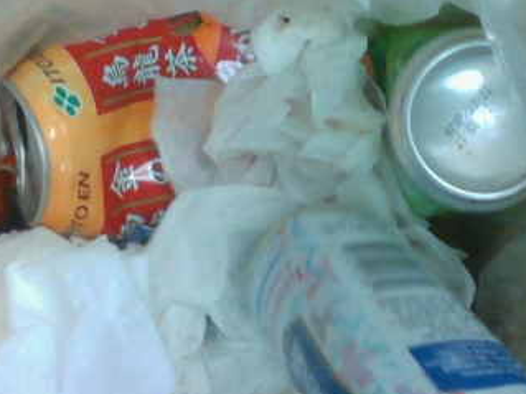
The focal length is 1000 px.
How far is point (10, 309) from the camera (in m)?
0.327
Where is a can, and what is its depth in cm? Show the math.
Pixel: (469, 155)
Edges: (415, 50), (491, 211)
Span in the image = √((491 - 415)² + (211 - 50)²) = 178 px
Actual span ≈ 5.7 cm
Distance = focal length × actual span / span in the image = 1000 × 5.7 / 178 = 32.0 cm
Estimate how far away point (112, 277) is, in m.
0.331
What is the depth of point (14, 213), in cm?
39.1
